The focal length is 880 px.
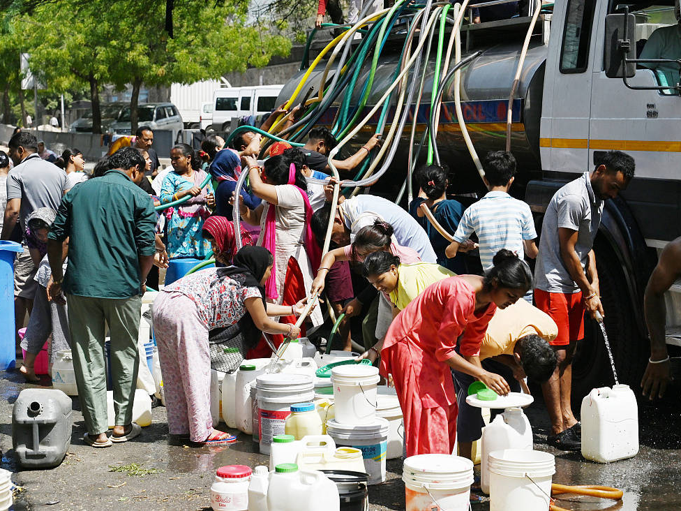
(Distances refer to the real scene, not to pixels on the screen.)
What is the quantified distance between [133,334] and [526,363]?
2.53 metres

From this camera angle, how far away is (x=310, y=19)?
3778cm

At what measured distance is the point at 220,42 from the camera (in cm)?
3144

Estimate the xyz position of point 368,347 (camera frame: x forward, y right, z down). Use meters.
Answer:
(6.57, 0.20, 0.68)

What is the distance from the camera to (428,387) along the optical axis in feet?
15.2

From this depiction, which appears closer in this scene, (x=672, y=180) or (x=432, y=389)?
(x=432, y=389)

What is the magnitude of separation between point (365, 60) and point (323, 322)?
9.75 ft

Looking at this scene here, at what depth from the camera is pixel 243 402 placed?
589 cm

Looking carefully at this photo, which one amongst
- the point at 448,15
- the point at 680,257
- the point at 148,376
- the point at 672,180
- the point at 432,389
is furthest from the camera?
the point at 448,15

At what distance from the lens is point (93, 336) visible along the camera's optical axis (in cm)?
571

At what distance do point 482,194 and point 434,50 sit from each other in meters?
1.45

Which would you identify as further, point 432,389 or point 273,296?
point 273,296

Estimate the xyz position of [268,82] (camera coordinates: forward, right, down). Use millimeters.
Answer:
(40596, -3313, -7955)

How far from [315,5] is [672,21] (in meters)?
12.8

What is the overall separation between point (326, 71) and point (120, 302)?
3.96 meters

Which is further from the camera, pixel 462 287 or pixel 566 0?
pixel 566 0

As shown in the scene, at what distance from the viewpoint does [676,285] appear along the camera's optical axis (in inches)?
218

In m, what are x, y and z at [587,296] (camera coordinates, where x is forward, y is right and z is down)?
(5.54, 1.54, 0.26)

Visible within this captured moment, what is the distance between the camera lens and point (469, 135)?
7152mm

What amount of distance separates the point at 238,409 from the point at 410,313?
5.81ft

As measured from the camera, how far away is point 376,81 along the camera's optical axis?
8383mm

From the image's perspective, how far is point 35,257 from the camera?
7.59 meters

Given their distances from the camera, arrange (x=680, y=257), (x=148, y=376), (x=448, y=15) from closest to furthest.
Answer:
1. (x=680, y=257)
2. (x=148, y=376)
3. (x=448, y=15)
